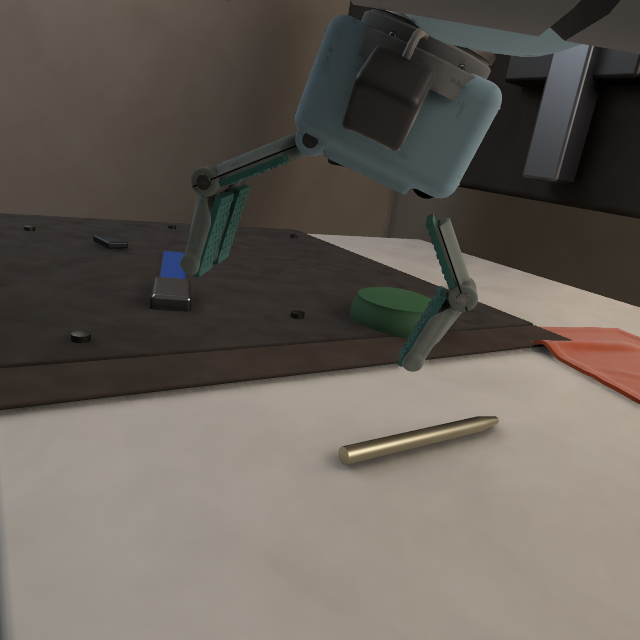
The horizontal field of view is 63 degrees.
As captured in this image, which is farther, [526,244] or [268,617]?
[526,244]

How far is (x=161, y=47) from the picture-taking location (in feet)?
7.165

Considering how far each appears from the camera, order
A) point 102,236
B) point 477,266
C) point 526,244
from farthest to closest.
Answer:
1. point 526,244
2. point 477,266
3. point 102,236

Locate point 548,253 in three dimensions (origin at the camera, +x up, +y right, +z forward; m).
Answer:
(0.287, 0.986, 2.270)

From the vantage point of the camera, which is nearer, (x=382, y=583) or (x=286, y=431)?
(x=382, y=583)

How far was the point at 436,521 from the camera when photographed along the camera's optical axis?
0.974 feet

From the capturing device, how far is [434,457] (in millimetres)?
363

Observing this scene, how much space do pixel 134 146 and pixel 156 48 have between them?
15.96 inches

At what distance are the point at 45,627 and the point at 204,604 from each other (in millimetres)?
60

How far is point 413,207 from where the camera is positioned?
9.693 ft

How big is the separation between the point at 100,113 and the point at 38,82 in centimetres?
23.5

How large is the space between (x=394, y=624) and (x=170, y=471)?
149mm

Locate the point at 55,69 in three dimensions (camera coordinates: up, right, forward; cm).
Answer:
(96.1, -101.5, 201.7)

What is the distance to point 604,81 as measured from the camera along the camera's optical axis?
3.872 feet

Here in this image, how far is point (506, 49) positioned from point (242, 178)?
0.181 metres

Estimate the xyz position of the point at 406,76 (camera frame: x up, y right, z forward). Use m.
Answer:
(0.084, 0.030, 0.180)

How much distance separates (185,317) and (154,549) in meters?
0.319

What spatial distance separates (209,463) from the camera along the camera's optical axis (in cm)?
31.8

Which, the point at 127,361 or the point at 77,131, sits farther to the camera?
the point at 77,131

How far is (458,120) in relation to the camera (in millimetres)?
229

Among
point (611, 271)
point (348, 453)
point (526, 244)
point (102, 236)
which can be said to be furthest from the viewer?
point (526, 244)

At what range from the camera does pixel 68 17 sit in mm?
1985

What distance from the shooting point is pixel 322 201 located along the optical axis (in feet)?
9.314
